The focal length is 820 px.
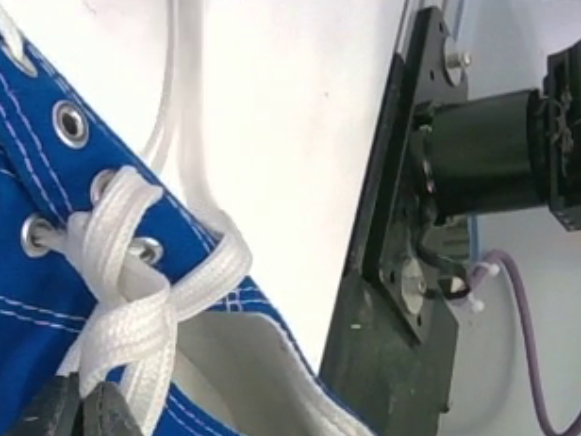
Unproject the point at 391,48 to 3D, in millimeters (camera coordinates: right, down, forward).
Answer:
(51, -90, 471)

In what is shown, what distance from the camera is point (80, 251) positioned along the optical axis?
0.500ft

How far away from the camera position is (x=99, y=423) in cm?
11.0

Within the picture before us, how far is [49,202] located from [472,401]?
0.430 metres

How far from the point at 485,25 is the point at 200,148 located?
1.281 feet

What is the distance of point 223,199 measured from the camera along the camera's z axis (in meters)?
0.309

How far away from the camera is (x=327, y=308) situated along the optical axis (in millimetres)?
374

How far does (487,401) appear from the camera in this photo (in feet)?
1.867

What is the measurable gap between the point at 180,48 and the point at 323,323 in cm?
14.1

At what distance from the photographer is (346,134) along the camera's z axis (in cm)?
41.1

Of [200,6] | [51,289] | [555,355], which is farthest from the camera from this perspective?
[555,355]

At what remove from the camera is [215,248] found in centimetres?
17.9

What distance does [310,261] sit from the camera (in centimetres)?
36.4

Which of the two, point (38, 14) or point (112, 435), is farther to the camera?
point (38, 14)

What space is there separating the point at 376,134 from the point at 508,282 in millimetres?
240

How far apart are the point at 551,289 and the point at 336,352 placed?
42.0cm

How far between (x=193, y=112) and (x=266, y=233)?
0.204 feet

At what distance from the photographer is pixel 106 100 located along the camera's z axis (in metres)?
0.255

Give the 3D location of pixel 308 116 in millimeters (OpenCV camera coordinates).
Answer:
(6, -44, 378)

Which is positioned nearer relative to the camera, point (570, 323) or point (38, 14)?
point (38, 14)

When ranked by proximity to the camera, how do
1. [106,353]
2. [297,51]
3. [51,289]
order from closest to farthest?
[106,353], [51,289], [297,51]

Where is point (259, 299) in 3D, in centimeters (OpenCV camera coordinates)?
(-0.8, 1.9, 19.3)

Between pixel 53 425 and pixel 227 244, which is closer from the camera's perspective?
pixel 53 425
